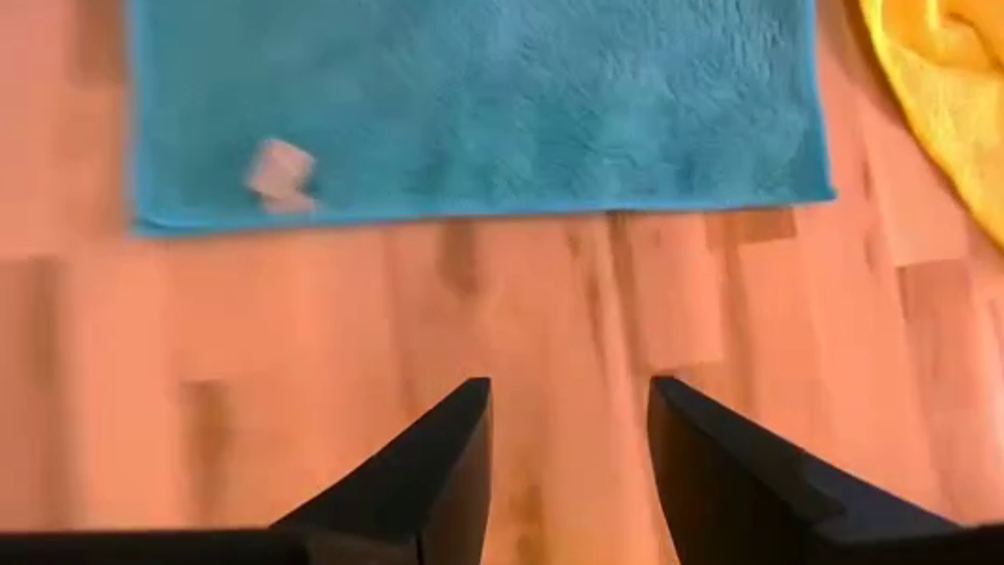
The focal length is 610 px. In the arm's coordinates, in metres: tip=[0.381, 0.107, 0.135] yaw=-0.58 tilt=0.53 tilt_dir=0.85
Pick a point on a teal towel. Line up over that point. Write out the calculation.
Teal towel: at (470, 81)
Where the gripper would land: (513, 400)
Offset right in the image ~ -0.019 m
Offset up in the image ~ 0.136 m
Image right, in the arm's axes = (cos(yaw), sin(yaw)) = (cos(-0.58), sin(-0.58)) = (0.836, -0.548)
Image up, in the arm's axes = (-sin(yaw), cos(yaw)) = (0.548, 0.836)
Move = offset right * image right + offset up * image up = -0.019 * (0.836, -0.548) + 0.136 * (0.548, 0.836) = (0.059, 0.124) m
New position = tip + move = (0.381, 0.107) + (0.059, 0.124) = (0.440, 0.231) m
Length of the move = sqrt(0.059**2 + 0.124**2) = 0.137 m
Already lined up (within 0.02 m)? 0.137 >= 0.02, so no
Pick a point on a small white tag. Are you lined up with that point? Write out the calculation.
Small white tag: at (280, 171)
Where the gripper would land: (513, 400)
Offset right in the image ~ -0.096 m
Offset up in the image ~ 0.092 m
Image right, in the arm's axes = (cos(yaw), sin(yaw)) = (cos(-0.58), sin(-0.58)) = (0.836, -0.548)
Image up, in the arm's axes = (-sin(yaw), cos(yaw)) = (0.548, 0.836)
Move = offset right * image right + offset up * image up = -0.096 * (0.836, -0.548) + 0.092 * (0.548, 0.836) = (-0.030, 0.130) m
New position = tip + move = (0.381, 0.107) + (-0.030, 0.130) = (0.351, 0.237) m
Length of the move = sqrt((-0.030)**2 + 0.130**2) = 0.133 m
Lined up (within 0.02 m)? 0.133 >= 0.02, so no
